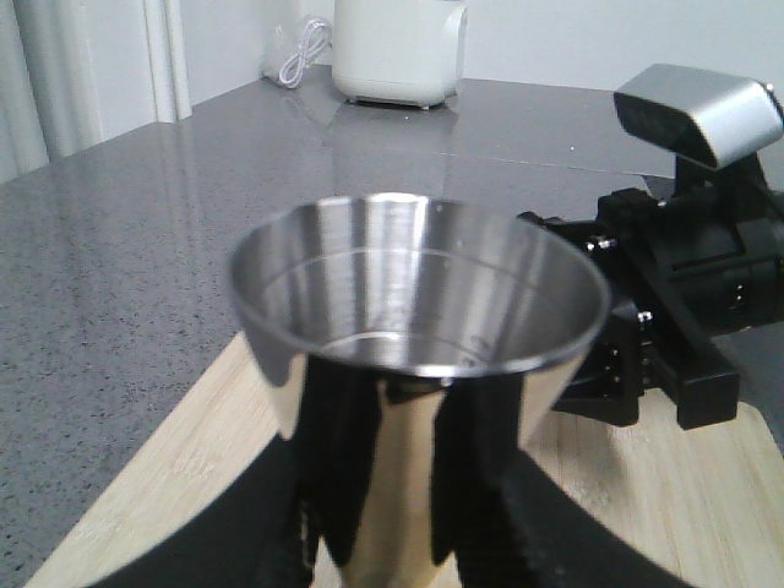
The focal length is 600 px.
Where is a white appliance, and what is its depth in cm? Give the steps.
Position in the image: (396, 48)
Edge pixels: (333, 53), (463, 53)
Apparent size = 463 − 333 = 130 px
Actual size ≈ 20.6 cm
Depth = focal length × actual size ÷ apparent size = 600 × 20.6 ÷ 130 = 95.1 cm
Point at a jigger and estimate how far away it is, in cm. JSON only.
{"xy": [418, 327], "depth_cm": 12.1}
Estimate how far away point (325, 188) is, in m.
0.623
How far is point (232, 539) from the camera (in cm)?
6.6
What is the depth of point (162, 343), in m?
0.358
